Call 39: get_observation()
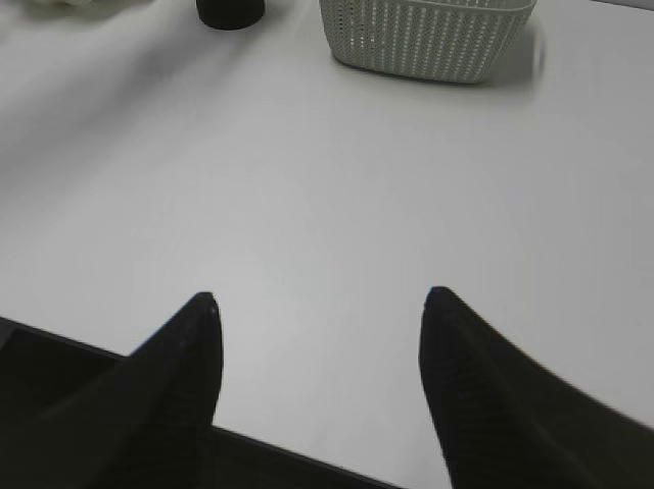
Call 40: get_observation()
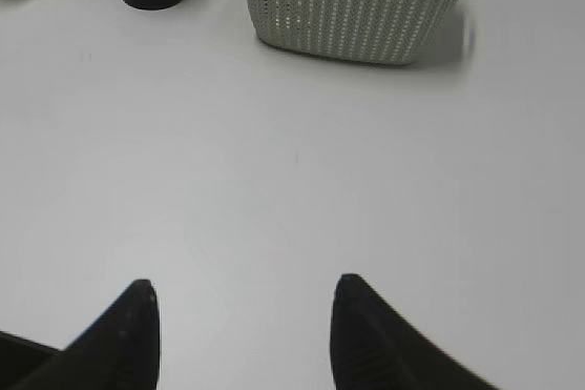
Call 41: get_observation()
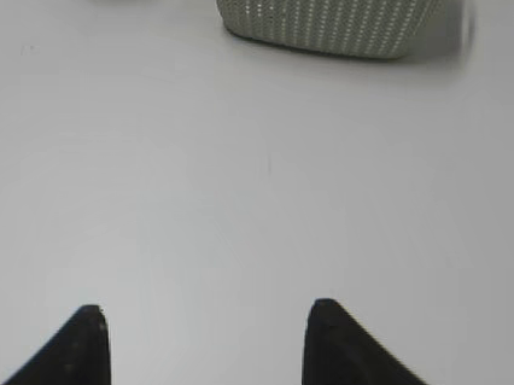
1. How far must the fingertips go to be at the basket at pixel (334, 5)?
Approx. 41.0 cm.
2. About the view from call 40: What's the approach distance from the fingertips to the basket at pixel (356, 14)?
Approx. 39.2 cm.
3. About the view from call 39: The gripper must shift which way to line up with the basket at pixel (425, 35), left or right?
Right.
